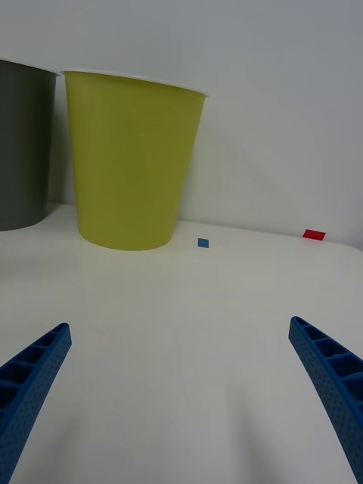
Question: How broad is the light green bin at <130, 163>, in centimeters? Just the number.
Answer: 16.7

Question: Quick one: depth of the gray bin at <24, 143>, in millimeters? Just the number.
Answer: 410

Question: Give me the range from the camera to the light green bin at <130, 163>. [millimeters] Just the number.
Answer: 383

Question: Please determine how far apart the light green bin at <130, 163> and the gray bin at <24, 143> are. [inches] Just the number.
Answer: 6.3

